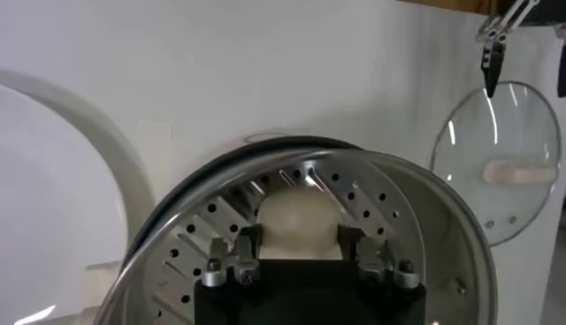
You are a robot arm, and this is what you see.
Prompt: Between the point at [370, 207] and the point at [78, 190], how much farther out is the latter in inches? No need to be exact.
Response: 2in

Prompt: Let me know the depth of the point at [233, 144]. I need it in inches. No need to be exact.
Response: 15in

Prompt: How do the point at [74, 102] and the point at [439, 49] compare, which is closer to the camera?
Response: the point at [74, 102]

Prompt: Depth to the point at [197, 66], please. I need it in inches. No need to be exact.
Response: 14in

